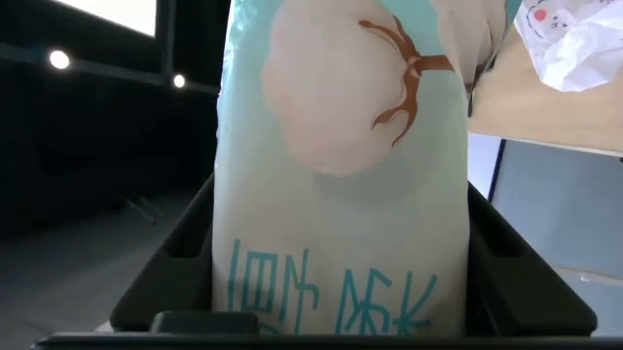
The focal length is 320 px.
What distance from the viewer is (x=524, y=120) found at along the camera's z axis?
0.613 m

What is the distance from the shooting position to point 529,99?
0.608 m

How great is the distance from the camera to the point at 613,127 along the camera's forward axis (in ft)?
1.041

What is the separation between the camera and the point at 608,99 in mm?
336

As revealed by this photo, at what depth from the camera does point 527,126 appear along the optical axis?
0.588 meters

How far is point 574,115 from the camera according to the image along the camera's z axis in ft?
1.340

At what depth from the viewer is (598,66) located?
21.6cm
